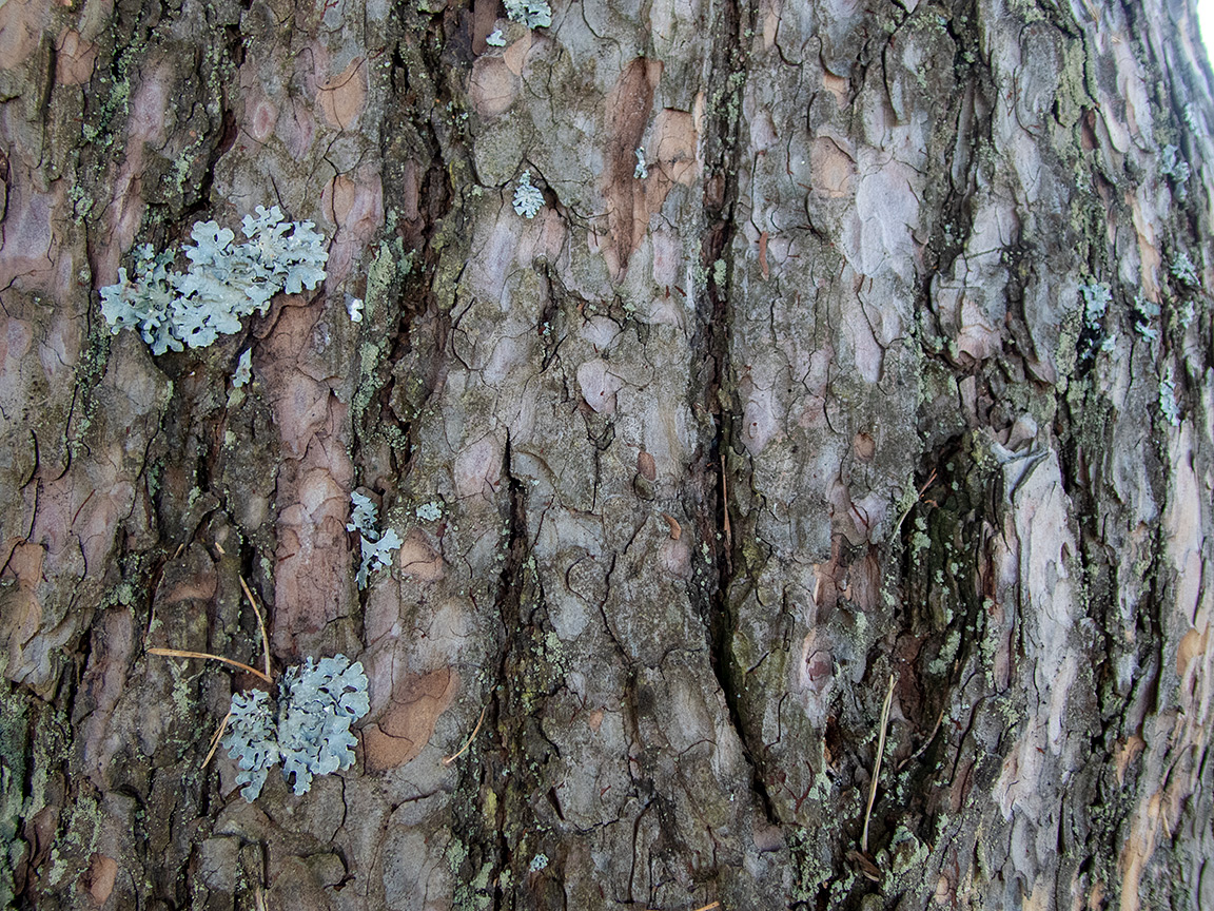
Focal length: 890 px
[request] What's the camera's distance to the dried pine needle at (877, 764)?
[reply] Depth: 0.238 metres.
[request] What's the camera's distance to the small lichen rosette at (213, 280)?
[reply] Depth: 0.235 metres.
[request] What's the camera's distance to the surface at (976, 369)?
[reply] Depth: 0.248 metres.
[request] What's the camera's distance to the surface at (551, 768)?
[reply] Depth: 0.233 metres.
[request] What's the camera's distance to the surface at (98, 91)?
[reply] Depth: 0.238 metres.
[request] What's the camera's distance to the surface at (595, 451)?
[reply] Depth: 0.236 metres.
